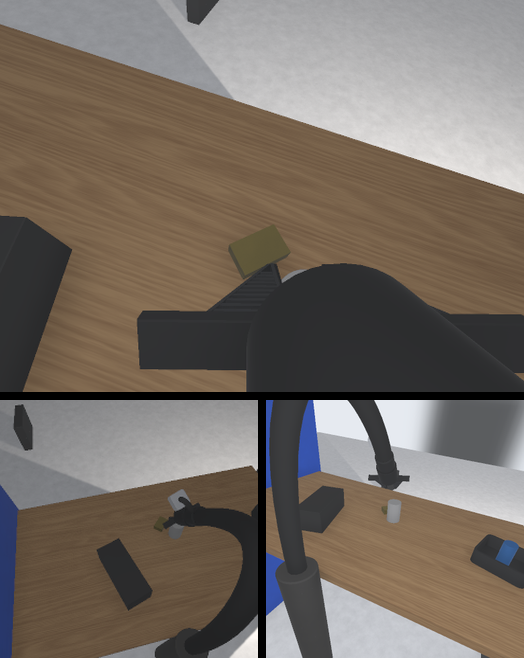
[INFO] the block at pixel (258,251) depth from viewpoint: 10 inches.
[INFO] the surface at (20,110) depth (from camera): 12 inches.
[INFO] the surface at (32,83) depth (from camera): 13 inches.
[INFO] closest between the surface at (40,286) and the surface at (315,268): The surface at (315,268).
[INFO] distance from camera to the surface at (252,73): 57 inches.
